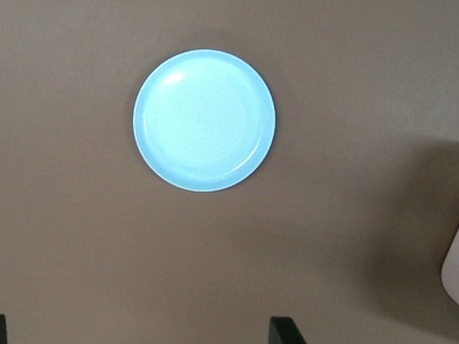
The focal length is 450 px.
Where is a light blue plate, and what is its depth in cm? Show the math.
Position in the image: (203, 119)
Edges: (204, 49), (204, 192)
Size in pixels = 192 − 49 = 143 px
Actual size ≈ 18.7 cm
Distance = focal length × actual size / size in pixels = 450 × 18.7 / 143 = 58.8 cm
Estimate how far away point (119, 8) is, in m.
0.590
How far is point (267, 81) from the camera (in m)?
0.586
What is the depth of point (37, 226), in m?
0.655
